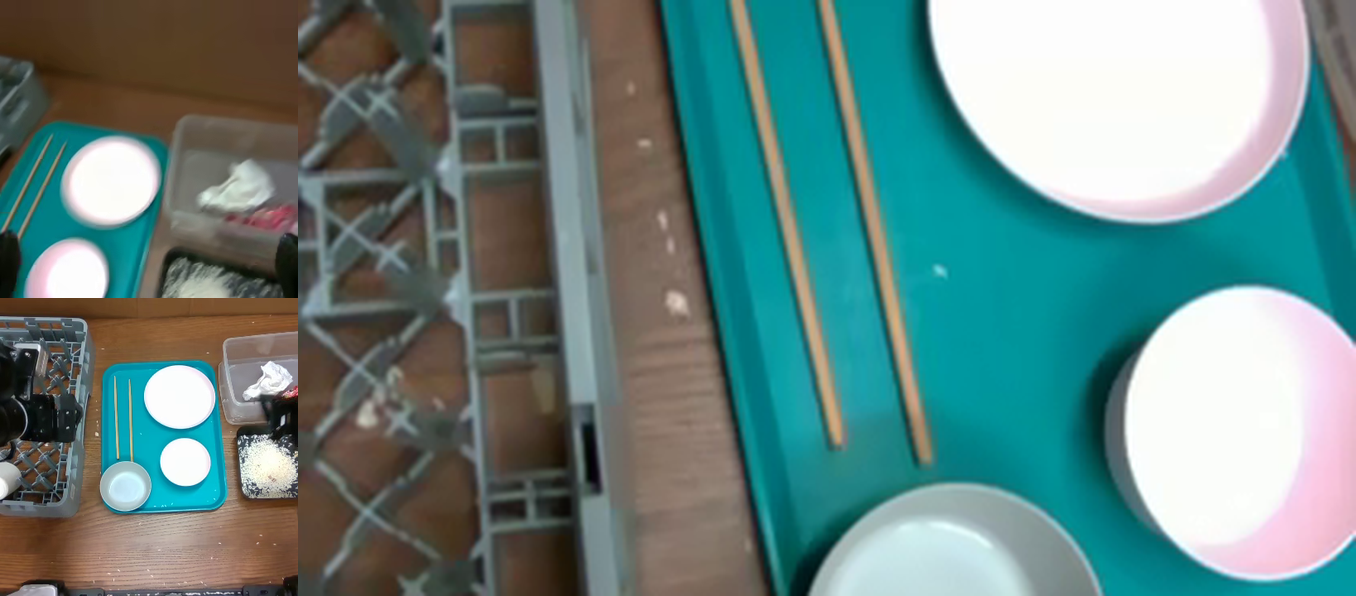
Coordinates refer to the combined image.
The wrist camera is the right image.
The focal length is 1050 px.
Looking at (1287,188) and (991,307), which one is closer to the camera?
(991,307)

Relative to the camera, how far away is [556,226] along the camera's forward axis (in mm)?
335

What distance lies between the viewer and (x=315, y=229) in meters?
0.410

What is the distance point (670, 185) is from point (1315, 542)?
0.312m

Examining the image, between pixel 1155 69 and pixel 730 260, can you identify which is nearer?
pixel 730 260

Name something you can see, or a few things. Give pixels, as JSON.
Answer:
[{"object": "rack", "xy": [595, 246]}]

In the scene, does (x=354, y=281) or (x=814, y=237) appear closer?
(x=354, y=281)

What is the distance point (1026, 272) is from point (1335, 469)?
15.8 cm

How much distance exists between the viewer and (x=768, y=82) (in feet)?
1.513

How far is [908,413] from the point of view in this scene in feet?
1.453

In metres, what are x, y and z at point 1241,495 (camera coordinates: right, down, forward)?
(0.184, 0.087, 0.455)

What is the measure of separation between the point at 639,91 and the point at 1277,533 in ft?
1.097

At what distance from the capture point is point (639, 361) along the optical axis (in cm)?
43.4

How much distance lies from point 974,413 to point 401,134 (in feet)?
0.823

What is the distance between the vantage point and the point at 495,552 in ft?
1.313

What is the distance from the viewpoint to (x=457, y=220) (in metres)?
0.419

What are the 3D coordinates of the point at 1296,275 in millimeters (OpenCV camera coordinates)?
(223, -11, 492)

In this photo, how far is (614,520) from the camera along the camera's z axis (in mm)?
333
